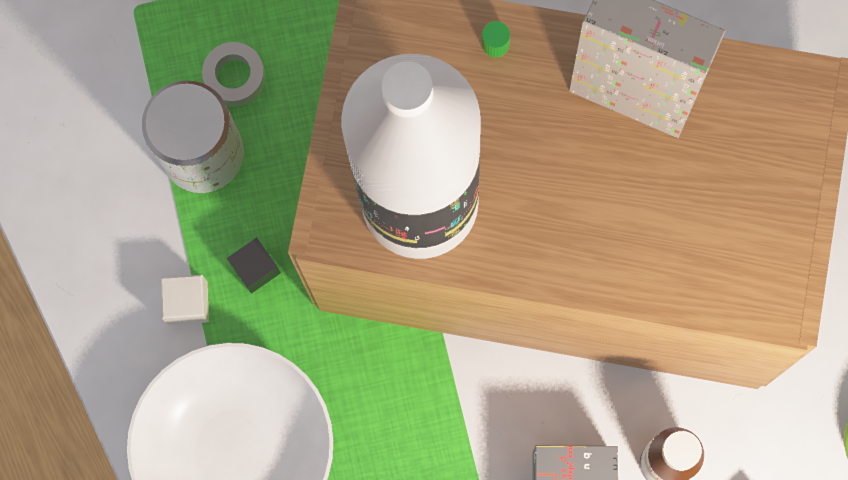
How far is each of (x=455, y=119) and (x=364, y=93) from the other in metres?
0.059

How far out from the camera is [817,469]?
5.240 ft

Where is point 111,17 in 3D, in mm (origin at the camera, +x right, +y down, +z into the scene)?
(-284, -202, 1693)

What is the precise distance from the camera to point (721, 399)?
161.1 cm

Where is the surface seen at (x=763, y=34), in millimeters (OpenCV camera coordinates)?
(306, -185, 1676)

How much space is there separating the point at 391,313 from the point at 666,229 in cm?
28.3

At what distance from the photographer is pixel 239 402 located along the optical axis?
63.54 inches

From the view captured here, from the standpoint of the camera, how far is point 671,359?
1.536m

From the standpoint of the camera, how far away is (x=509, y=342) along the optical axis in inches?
63.34

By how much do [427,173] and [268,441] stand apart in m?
0.516

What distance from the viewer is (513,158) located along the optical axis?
1408 millimetres

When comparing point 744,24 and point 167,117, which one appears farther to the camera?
point 744,24

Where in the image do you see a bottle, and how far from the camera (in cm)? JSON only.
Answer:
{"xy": [414, 153], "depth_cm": 114.2}

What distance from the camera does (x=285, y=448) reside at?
1605mm

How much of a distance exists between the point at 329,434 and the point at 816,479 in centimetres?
41.9

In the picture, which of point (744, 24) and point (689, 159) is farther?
point (744, 24)

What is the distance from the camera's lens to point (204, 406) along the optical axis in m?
1.613

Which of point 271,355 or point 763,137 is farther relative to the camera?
point 271,355
